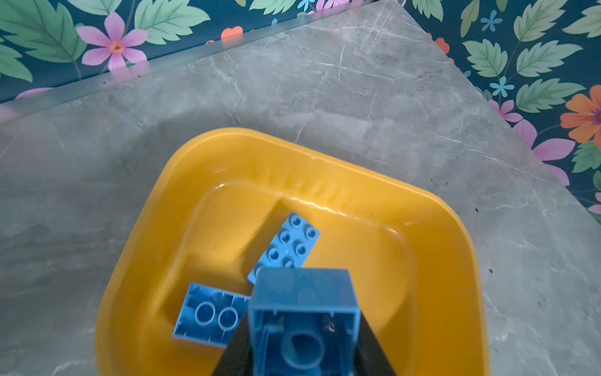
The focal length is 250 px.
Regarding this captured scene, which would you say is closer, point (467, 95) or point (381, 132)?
point (381, 132)

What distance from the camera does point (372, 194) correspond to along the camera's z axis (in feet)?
0.718

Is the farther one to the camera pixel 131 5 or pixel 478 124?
pixel 478 124

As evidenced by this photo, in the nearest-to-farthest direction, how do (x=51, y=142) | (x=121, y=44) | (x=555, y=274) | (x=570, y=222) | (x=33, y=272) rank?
(x=33, y=272), (x=51, y=142), (x=121, y=44), (x=555, y=274), (x=570, y=222)

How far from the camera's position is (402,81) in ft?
1.158

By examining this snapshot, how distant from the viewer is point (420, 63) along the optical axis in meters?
0.378

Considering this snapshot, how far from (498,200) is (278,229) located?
29.4 cm

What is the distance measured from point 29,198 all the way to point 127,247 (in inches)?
4.90

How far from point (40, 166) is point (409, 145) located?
0.365 metres

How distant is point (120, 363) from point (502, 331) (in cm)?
33.2

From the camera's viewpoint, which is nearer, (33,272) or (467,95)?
(33,272)

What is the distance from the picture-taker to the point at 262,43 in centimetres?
30.8

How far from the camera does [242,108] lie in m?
0.268

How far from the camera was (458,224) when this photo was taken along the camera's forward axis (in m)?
0.205

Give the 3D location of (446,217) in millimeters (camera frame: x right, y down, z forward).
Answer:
(124, 24, 210)

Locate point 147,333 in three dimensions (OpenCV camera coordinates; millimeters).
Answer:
(-105, 93, 178)

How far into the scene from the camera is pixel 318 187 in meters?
0.225

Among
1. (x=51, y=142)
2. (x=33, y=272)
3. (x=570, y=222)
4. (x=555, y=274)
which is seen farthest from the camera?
(x=570, y=222)

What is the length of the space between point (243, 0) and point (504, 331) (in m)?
0.449

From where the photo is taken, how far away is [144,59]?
276mm

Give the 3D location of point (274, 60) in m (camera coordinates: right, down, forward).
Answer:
(-0.033, -0.147, 0.303)

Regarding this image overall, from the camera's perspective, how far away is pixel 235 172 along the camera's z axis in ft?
0.733

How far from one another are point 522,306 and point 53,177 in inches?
18.42
